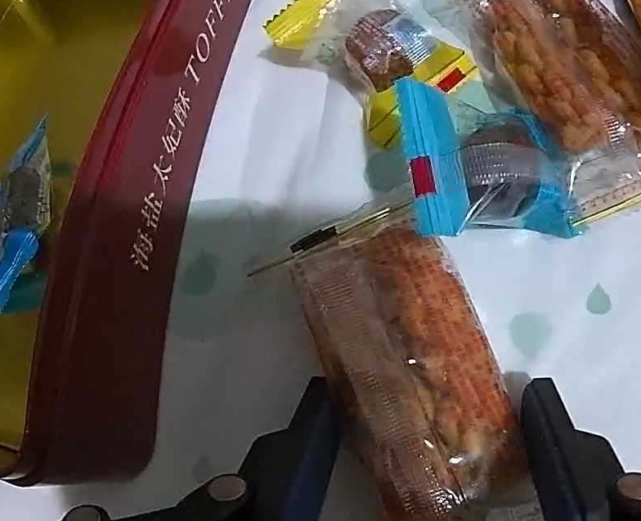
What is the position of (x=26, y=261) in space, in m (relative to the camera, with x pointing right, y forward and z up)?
(-0.095, 0.142, 0.000)

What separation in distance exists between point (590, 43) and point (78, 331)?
16.1cm

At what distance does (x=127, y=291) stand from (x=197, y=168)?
54 millimetres

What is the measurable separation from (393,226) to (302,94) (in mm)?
68

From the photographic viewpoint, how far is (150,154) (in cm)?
13.1

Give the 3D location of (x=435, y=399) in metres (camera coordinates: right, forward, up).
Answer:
(0.024, 0.105, -0.030)

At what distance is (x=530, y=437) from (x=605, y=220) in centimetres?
7.1

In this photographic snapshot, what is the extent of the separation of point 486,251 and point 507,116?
1.51 inches

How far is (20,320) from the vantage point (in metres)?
0.158

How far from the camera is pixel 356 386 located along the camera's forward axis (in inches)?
4.30

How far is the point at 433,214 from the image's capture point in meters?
0.110

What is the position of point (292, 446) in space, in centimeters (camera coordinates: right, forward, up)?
(-0.7, 9.3, -3.6)

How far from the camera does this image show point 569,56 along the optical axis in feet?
0.424

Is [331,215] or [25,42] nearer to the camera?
[331,215]

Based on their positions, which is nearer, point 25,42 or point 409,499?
point 409,499

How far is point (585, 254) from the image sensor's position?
12.6cm

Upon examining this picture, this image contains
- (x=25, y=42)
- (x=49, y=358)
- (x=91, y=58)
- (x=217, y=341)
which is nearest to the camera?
(x=49, y=358)

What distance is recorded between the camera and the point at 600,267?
12.4 centimetres

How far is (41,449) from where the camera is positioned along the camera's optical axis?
0.090m

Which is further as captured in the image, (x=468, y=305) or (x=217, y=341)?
(x=217, y=341)

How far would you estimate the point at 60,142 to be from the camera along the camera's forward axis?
7.18 inches

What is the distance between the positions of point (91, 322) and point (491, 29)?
14.6 centimetres

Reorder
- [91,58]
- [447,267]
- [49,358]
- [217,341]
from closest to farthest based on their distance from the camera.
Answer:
[49,358]
[447,267]
[217,341]
[91,58]
